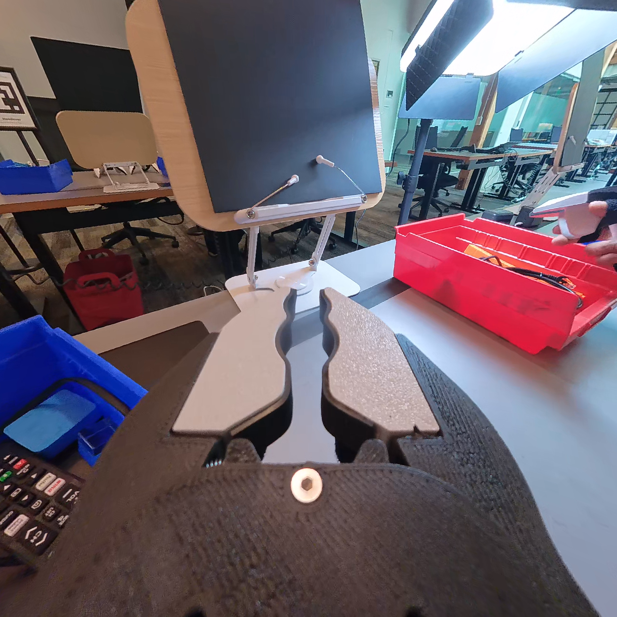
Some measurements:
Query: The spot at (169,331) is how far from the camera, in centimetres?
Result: 38.5
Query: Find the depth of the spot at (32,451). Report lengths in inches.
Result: 8.3
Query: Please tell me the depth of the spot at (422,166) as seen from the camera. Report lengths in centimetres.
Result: 324.4
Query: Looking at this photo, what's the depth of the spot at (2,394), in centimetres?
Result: 23.1
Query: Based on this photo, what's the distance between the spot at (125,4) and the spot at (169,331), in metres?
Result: 7.135
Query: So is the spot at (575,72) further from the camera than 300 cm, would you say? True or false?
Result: true
